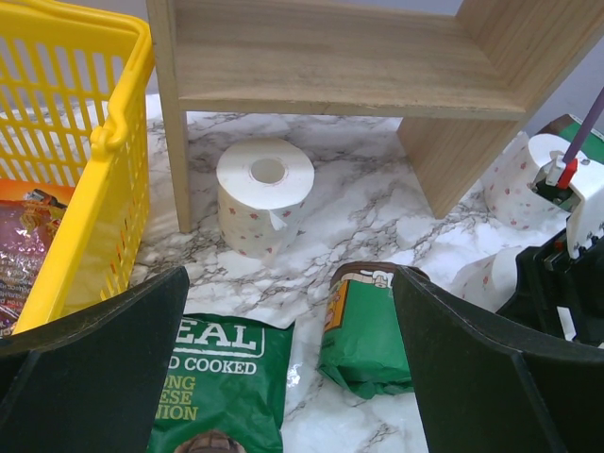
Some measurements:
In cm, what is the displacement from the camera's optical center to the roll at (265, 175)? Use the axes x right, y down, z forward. (-4.5, -6.5, 43.2)
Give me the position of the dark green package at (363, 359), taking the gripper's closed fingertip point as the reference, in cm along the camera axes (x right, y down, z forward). (6.1, 10.0, 19.1)
